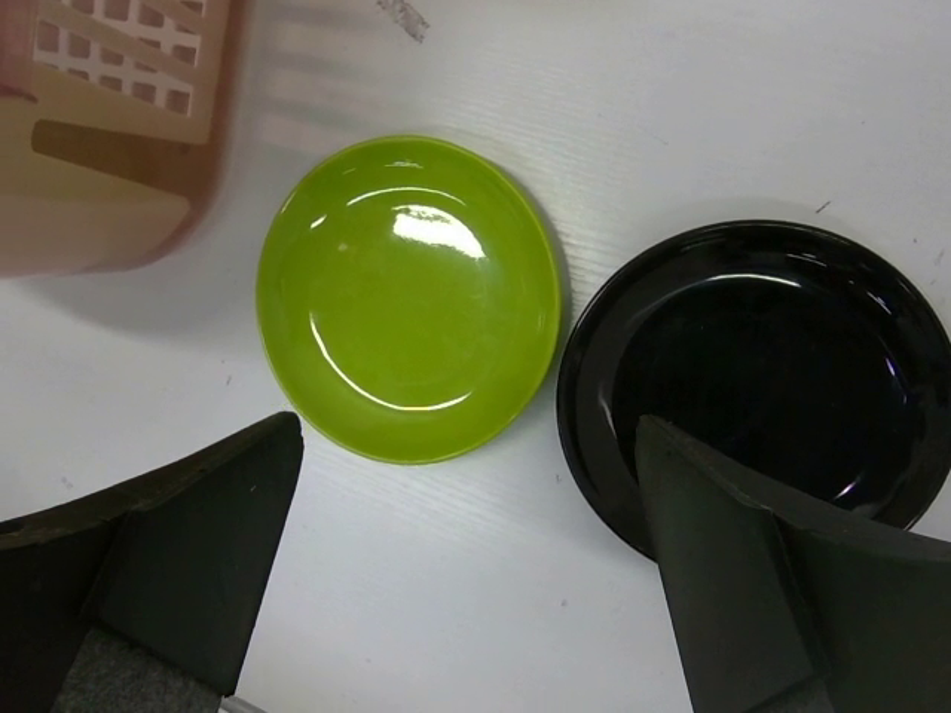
Question: Hey, is the green plate at pixel (410, 290) off to the right of your fingertips?
Answer: no

Question: For the black plate at pixel (764, 334) to end up at the green plate at pixel (410, 290), does it shift right or left?
Answer: left

Question: Does moving the gripper forward 20 cm result in the fingertips stopping short of the green plate at pixel (410, 290)?
Answer: no

Question: Is the gripper's fingertip position short of the black plate at pixel (764, 334) after moving 5.4 cm forward?
Answer: yes

